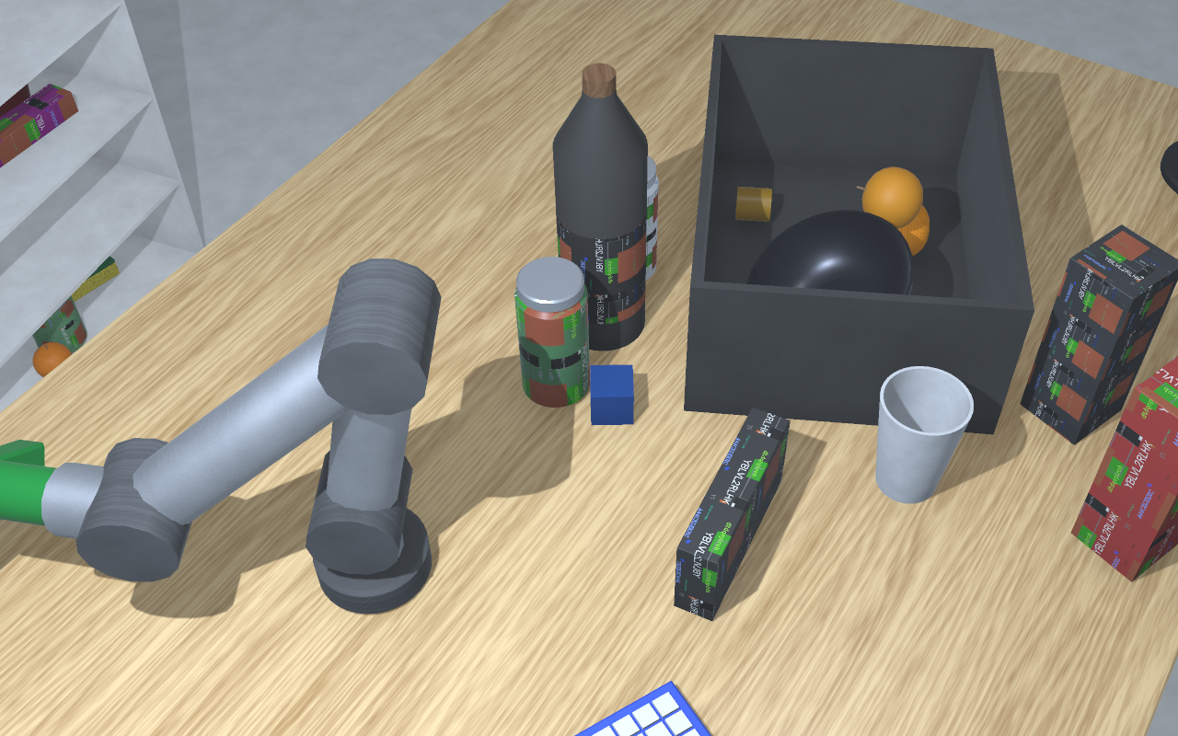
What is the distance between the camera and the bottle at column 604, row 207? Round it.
It's roughly 47 in from the lens.
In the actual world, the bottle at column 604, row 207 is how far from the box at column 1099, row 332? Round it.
They're about 18 in apart.
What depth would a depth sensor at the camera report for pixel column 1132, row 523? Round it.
About 43 in from the camera.
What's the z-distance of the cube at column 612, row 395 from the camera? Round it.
The depth is 49 in.
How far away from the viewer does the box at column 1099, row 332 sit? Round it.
Estimated at 45 in.
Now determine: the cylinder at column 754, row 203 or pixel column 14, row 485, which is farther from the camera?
It would be the cylinder at column 754, row 203.
